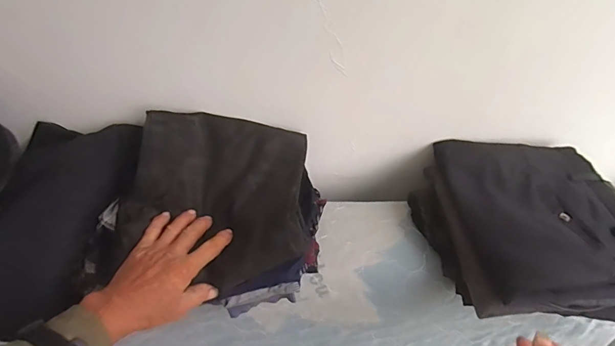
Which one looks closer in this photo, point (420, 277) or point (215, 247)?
point (215, 247)

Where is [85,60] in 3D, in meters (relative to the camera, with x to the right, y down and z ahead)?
(-0.312, -0.158, 0.566)

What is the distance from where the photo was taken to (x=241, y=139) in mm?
584

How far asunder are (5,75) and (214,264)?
14.92 inches

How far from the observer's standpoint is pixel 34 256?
55.5cm

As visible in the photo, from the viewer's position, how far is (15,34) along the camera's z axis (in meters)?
0.500

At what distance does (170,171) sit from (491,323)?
55.3cm

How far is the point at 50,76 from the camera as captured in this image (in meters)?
0.573

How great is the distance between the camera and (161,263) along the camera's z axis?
470mm

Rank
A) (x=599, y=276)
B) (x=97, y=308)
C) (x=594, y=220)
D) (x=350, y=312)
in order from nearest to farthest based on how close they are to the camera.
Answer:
1. (x=97, y=308)
2. (x=599, y=276)
3. (x=594, y=220)
4. (x=350, y=312)

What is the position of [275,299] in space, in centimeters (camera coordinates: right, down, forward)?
(-4.5, 17.6, 56.5)

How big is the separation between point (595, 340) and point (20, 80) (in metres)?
0.983

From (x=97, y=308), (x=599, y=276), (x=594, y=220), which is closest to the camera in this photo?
(x=97, y=308)

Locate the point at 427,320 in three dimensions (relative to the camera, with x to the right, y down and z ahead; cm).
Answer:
(19.2, 23.5, 64.3)

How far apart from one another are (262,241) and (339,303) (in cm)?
20.2

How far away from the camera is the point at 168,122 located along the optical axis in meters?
0.545

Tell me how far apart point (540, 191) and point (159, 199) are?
53.3 centimetres

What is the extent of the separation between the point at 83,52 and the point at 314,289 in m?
0.466

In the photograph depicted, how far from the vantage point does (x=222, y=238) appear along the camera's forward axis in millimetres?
514

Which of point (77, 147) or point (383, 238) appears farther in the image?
point (383, 238)

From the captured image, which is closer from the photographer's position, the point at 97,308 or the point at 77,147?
the point at 97,308

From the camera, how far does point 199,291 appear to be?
1.646 ft

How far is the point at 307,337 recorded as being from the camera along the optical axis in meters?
0.672
